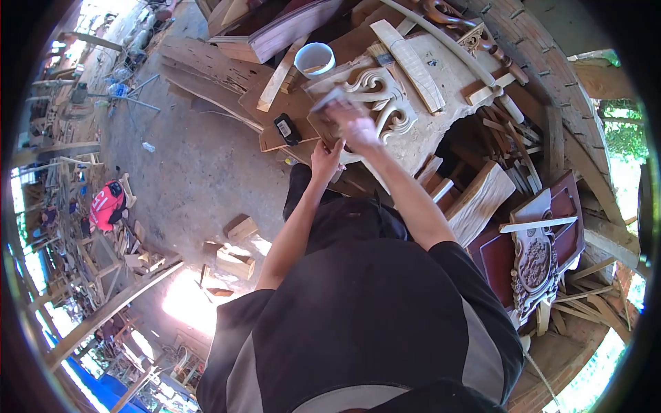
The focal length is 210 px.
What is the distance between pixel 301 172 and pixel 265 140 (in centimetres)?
28.1

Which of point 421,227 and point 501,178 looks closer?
point 421,227

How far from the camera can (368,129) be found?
0.486m

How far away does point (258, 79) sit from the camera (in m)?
0.626

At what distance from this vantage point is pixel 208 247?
69.41 inches

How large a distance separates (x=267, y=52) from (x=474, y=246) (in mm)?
961

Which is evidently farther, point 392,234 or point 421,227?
point 392,234

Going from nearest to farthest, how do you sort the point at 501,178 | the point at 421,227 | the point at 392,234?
1. the point at 421,227
2. the point at 392,234
3. the point at 501,178

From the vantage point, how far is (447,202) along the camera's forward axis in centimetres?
65.1

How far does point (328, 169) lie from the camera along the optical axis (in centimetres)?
53.1

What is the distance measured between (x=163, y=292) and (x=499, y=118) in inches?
149.07

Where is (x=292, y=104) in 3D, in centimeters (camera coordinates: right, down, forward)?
(-12.8, -35.0, 62.3)

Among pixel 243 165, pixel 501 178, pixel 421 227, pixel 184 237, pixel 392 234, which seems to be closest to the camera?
pixel 421 227

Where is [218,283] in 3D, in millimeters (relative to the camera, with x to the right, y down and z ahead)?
(-1158, 740, 1851)

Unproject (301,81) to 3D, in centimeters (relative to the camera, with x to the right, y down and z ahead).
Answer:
(-10.0, -43.0, 59.8)

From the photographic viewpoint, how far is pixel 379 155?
0.471 m

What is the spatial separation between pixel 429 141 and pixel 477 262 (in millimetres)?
463

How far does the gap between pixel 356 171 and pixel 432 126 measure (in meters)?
0.329

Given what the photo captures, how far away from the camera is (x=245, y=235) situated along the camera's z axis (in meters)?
1.677

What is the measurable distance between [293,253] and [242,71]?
0.701 meters

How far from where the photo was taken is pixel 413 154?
608 millimetres

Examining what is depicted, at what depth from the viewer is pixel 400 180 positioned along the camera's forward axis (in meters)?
0.443
